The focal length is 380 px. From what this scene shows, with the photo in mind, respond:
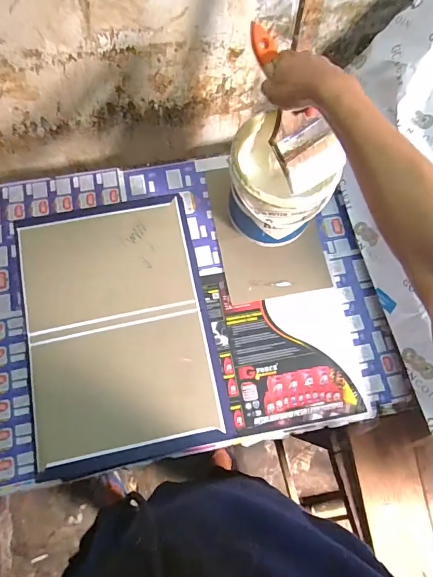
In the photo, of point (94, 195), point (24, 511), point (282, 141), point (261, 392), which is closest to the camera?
point (282, 141)

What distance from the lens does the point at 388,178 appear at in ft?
1.135

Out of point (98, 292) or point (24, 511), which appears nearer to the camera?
point (98, 292)

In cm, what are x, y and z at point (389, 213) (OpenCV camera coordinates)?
(15.8, -6.9, 34.9)

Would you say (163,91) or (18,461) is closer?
(18,461)

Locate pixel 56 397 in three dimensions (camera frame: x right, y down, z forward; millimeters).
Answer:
(-253, 172, 603)

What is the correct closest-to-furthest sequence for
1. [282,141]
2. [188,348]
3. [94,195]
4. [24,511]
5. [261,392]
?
[282,141]
[188,348]
[261,392]
[94,195]
[24,511]

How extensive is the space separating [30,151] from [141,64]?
326 millimetres

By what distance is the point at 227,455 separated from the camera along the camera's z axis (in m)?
1.368

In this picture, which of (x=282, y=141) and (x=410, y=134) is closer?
(x=282, y=141)

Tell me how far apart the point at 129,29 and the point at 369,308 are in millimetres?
657

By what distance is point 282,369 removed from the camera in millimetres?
711

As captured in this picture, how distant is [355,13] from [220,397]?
73.0cm

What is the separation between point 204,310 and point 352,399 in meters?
0.318

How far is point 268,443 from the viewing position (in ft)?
4.626

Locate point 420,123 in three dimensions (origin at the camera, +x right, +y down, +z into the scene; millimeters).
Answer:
(355, -286, 661)

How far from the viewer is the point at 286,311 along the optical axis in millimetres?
744

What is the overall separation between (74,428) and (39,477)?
0.272 ft

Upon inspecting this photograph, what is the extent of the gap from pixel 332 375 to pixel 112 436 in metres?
0.401

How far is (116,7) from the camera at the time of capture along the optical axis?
586 millimetres

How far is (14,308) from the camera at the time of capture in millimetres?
736

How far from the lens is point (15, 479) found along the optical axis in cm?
65.4

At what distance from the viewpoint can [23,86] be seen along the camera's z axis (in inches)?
26.69
